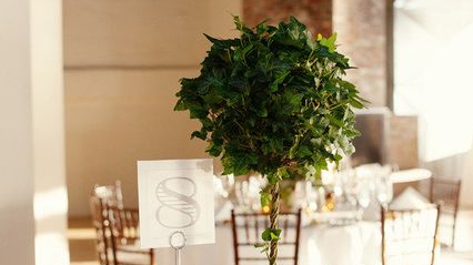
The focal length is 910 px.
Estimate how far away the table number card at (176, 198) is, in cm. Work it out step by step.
Opposite edges: (176, 159), (176, 248)
Real size ≈ 22.6 cm
Size in pixels = 248 - 159 = 89 px
Distance from the camera = focal length · real size / size in pixels = 910 · 22.6 / 89 = 231.1 cm
